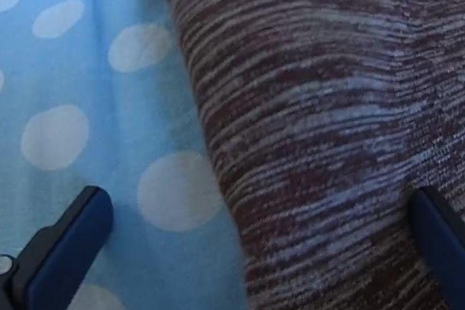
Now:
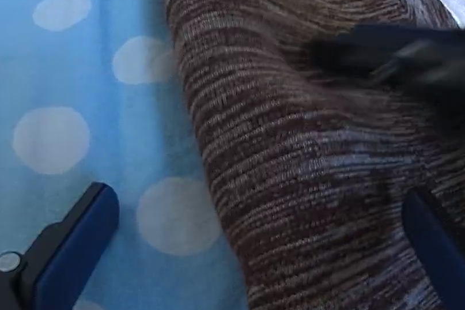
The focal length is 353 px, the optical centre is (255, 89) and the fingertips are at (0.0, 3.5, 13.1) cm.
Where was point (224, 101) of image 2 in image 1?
[215, 56]
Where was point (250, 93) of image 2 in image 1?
[240, 44]
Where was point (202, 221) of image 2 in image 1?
[204, 193]
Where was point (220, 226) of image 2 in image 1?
[221, 195]
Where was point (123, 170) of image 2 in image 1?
[123, 152]
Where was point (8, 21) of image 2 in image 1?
[12, 40]
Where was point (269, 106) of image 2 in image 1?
[261, 57]
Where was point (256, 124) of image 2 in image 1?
[248, 78]
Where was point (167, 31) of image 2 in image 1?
[161, 8]
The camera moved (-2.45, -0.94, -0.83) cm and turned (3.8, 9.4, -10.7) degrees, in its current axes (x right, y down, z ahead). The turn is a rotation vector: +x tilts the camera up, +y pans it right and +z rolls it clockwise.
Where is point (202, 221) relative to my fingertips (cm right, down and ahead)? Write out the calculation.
Same point in image 1: (204, 193)
Lens distortion: small
Without the rotation = (204, 193) rotated by (-3.8, -9.4, 10.7) degrees = (119, 206)
Parallax in x = 119 - 202 = -83 px
Pixels from centre = 119 - 255 = -136 px
Depth = (focal length * move right - pixels from centre * move ahead) / parallax = (353 * (-2.45) - (-136) * (-0.83)) / (-83) = (-864.85 - 112.88) / (-83) = -977.73 / (-83) = 11.8 cm
Right of the camera: about -1.9 cm
Down from the camera: about 4.7 cm
Offset = (right, down, depth) - fingertips = (-1.9, 4.7, 11.8) - (0.0, 3.5, 13.1) = (-1.9, 1.2, -1.3) cm
Would closing now pinch that exact spot? yes
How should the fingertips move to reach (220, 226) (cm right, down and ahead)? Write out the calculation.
Same point in image 1: (221, 195)
Lens distortion: small
Without the rotation = (221, 195) rotated by (-3.8, -9.4, 10.7) degrees = (137, 211)
Parallax in x = 137 - 220 = -83 px
Pixels from centre = 137 - 255 = -118 px
Depth = (focal length * move right - pixels from centre * move ahead) / parallax = (353 * (-2.45) - (-118) * (-0.83)) / (-83) = (-864.85 - 97.94) / (-83) = -962.79 / (-83) = 11.6 cm
Right of the camera: about -1.2 cm
Down from the camera: about 4.8 cm
Offset = (right, down, depth) - fingertips = (-1.2, 4.8, 11.6) - (0.0, 3.5, 13.1) = (-1.2, 1.3, -1.5) cm
Would closing now pinch that exact spot? yes
